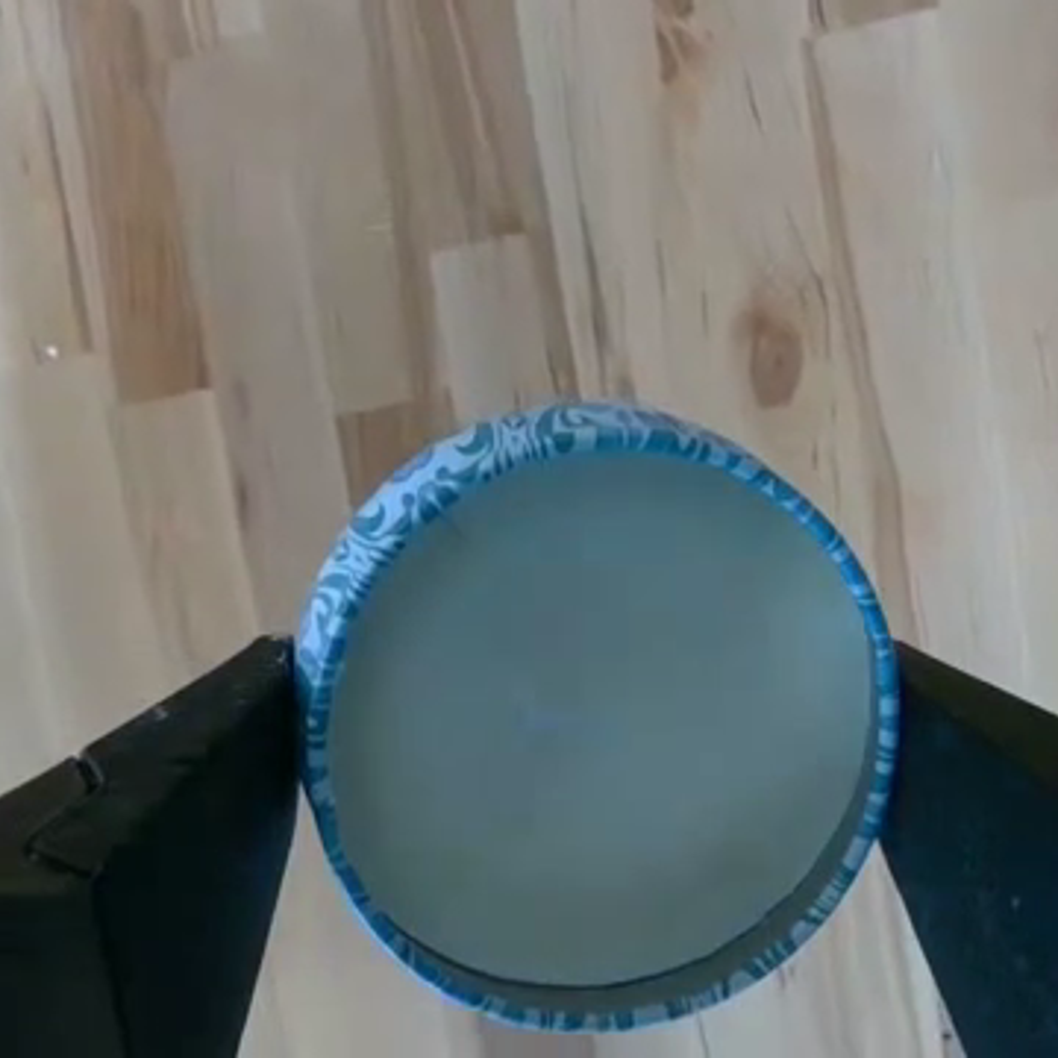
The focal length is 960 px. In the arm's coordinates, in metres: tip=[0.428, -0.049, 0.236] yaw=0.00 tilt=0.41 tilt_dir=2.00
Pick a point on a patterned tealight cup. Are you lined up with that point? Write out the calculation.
Patterned tealight cup: at (601, 689)
Spot straight below the gripper: (581, 703)
Offset right in the picture ~ 0.003 m
Offset up in the picture ~ 0.003 m
Picture right, in the arm's axes = (cos(yaw), sin(yaw)) = (cos(0.00), sin(0.00)) = (1.000, 0.000)
Picture up, in the arm's axes = (-sin(yaw), cos(yaw)) = (0.000, 1.000)
Move = offset right * picture right + offset up * picture up = 0.003 * (1.000, 0.000) + 0.003 * (0.000, 1.000) = (0.003, 0.003) m
Target = tip + move = (0.428, -0.049) + (0.003, 0.003) = (0.431, -0.046) m
Length of the move = sqrt(0.003**2 + 0.003**2) = 0.004 m
Lined up (within 0.02 m)? 0.004 < 0.02, so yes
